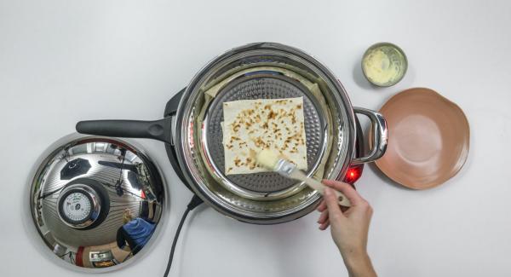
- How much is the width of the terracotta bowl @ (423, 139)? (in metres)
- around 0.189 metres
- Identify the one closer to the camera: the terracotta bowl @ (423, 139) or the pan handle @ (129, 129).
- the pan handle
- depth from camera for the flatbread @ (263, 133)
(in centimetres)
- around 73.5 centimetres
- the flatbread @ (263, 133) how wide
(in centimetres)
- around 14.3 centimetres
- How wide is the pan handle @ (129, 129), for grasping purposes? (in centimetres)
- around 2.6 centimetres
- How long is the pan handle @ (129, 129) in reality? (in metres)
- around 0.150 metres
